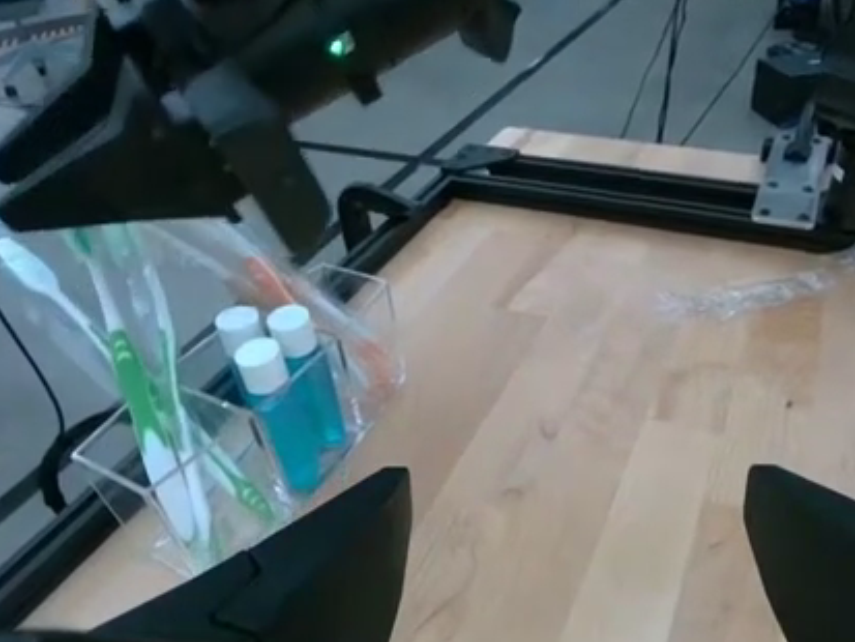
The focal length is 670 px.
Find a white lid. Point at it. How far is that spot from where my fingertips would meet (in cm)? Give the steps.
Where the fingertips would meet: pixel (575, 488), depth ~ 11.0 cm
White lid: pixel (261, 365), depth ~ 33.0 cm
Ahead = object depth - fingertip depth = 33.0 - 11.0 = 22.0 cm
Right of the fingertips ~ -13.4 cm
Down from the fingertips ~ -2.2 cm
Total distance = sqrt(ahead**2 + right**2 + down**2) = sqrt(22.0**2 + (-13.4)**2 + (-2.2)**2) = 25.9 cm
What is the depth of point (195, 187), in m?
0.24
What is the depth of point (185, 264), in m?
0.34
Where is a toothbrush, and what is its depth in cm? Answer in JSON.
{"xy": [21, 261], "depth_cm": 31.3}
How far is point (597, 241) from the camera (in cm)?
57.9
